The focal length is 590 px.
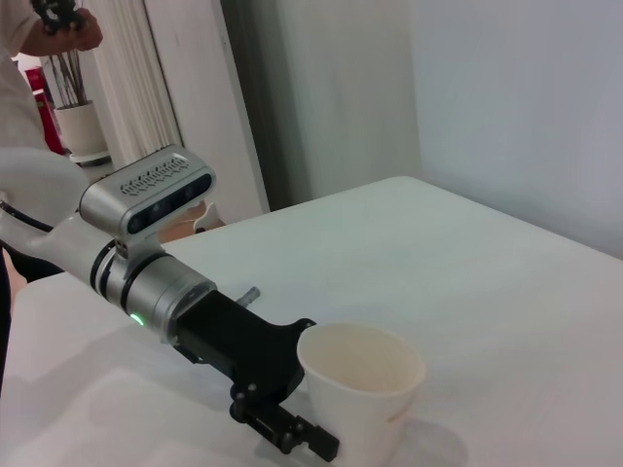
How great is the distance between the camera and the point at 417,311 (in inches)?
22.58

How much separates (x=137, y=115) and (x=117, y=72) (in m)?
0.230

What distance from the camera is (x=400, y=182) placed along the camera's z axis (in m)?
0.934

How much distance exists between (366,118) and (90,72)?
2406mm

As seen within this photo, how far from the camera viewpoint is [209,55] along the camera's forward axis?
1799 mm

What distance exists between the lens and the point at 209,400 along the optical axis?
49.3 centimetres

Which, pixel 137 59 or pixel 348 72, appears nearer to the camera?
pixel 348 72

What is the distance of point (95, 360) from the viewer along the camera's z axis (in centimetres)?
57.7

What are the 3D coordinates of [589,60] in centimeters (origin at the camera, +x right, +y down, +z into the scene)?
(26.3, -16.9, 57.7)

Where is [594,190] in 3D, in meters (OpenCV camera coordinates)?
(0.289, -0.047, 0.623)

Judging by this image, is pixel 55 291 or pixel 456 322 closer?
pixel 456 322

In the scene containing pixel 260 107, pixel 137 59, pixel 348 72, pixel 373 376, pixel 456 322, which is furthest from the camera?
pixel 137 59

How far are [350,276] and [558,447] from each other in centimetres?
30.7

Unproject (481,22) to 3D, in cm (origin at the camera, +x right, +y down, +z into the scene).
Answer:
(19.3, -25.1, 70.2)

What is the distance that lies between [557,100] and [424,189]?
0.933 ft

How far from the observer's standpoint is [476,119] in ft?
2.508

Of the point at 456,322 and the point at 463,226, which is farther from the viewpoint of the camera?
the point at 463,226

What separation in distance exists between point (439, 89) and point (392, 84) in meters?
0.342

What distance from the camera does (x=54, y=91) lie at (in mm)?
3464

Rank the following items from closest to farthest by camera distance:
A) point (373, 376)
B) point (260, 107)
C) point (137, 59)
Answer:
point (373, 376), point (260, 107), point (137, 59)

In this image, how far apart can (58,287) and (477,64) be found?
590 millimetres

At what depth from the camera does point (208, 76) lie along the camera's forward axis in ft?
6.169

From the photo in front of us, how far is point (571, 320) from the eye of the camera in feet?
1.729
